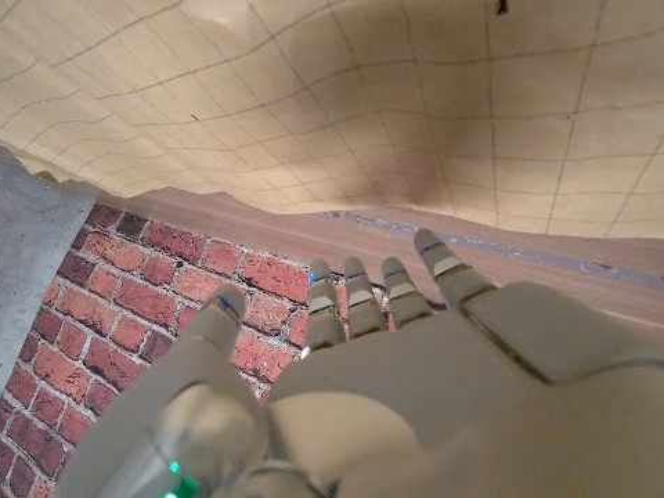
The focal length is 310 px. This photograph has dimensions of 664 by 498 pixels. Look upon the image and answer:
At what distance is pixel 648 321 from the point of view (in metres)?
0.286

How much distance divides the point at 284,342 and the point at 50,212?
755mm

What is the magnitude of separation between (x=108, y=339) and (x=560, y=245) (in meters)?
0.812

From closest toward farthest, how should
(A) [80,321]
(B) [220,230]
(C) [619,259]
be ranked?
(C) [619,259]
(B) [220,230]
(A) [80,321]

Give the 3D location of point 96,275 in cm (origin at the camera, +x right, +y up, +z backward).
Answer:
(-57.7, -6.1, -72.1)

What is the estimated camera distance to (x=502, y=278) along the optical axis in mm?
305

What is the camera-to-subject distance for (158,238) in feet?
2.308

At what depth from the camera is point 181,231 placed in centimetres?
69.3

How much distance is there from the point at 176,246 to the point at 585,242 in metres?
0.703

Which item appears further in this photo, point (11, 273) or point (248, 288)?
point (11, 273)

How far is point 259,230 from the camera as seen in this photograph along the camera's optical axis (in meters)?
0.459

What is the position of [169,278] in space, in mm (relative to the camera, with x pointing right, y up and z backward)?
(-360, -61, -660)

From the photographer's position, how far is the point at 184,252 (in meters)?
0.669

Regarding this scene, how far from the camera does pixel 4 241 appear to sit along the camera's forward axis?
0.715 metres

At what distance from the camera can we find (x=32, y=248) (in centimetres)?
76.7

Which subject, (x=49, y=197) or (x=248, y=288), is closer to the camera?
(x=248, y=288)

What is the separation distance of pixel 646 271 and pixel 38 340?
1.072m

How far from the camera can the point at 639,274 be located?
0.704 feet

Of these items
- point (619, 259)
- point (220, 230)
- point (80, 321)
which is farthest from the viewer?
point (80, 321)

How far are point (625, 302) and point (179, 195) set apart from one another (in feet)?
1.622

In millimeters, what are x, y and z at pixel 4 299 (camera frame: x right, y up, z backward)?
(-828, -117, -733)

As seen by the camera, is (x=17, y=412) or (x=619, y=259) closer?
(x=619, y=259)

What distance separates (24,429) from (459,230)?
3.213ft
